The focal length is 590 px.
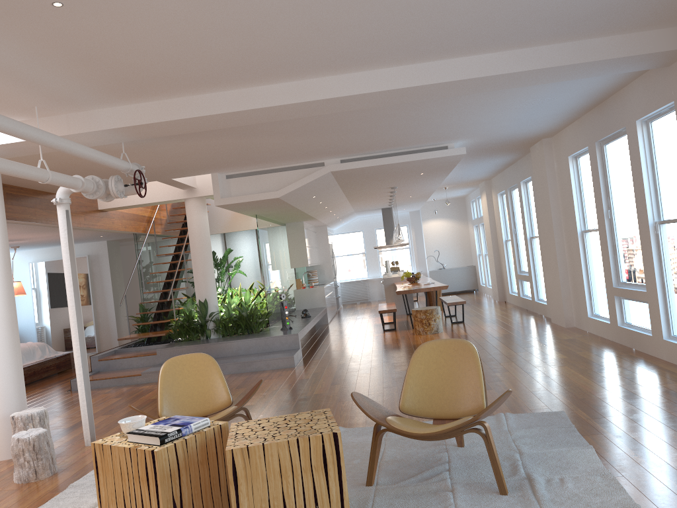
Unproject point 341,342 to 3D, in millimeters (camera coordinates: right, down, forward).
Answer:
(49, 1444, 9595)

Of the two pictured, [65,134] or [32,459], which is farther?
[65,134]

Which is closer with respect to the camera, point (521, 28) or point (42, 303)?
point (521, 28)

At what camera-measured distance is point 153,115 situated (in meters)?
4.77

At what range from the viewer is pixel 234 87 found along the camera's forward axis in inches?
183

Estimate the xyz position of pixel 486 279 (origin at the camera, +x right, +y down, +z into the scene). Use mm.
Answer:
(3816, 654, 15073)

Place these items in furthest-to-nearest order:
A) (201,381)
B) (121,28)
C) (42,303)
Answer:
(42,303) > (201,381) > (121,28)

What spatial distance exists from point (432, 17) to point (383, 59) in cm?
73

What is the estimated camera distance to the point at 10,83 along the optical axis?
400 cm

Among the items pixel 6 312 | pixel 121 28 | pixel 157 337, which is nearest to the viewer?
pixel 121 28

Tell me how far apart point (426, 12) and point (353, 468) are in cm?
290

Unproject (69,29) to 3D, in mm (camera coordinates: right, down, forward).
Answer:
(-1504, -1256, 3281)

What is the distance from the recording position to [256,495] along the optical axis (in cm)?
275

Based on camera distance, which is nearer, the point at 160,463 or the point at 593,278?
the point at 160,463

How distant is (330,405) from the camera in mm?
5488

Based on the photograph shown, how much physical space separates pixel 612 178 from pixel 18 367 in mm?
6310

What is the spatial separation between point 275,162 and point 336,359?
2770mm

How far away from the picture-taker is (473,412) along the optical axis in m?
3.52

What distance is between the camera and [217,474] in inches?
124

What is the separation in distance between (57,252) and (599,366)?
11.1m

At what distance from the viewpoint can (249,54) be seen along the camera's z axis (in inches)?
157

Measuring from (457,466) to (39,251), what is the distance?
11.7 m

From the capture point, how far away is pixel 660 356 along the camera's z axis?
5764mm
